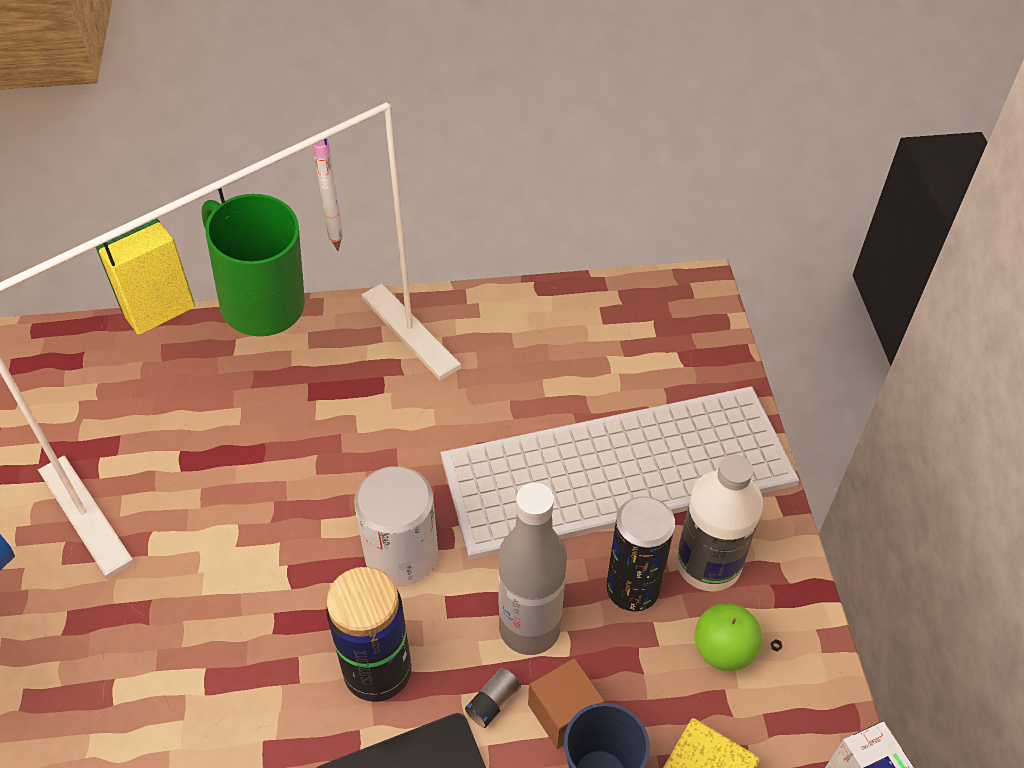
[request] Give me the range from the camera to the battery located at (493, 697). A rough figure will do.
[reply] Roughly 1.01 m.
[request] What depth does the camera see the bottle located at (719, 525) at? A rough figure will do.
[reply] Roughly 1.02 m.
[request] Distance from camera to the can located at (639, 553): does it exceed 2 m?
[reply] Nope.
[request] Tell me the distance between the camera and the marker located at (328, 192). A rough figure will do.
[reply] Roughly 1.08 m.
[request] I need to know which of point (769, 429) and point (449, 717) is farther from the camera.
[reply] Point (769, 429).
